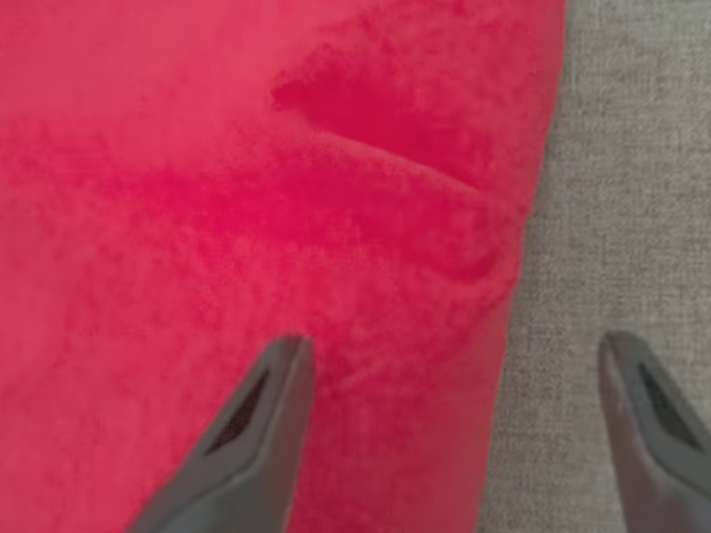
the spot at pixel (620, 80) distance from lens: 0.135 m.
Distance (the folded red garment located at (96, 235), the spot at pixel (569, 275)): 0.082 m.
camera depth of the folded red garment located at (96, 235): 0.127 m.
viewer distance to the spot at pixel (284, 229): 0.114 m.
the spot at pixel (409, 447) observed depth: 0.111 m.
the spot at pixel (569, 275) camera distance: 0.132 m.
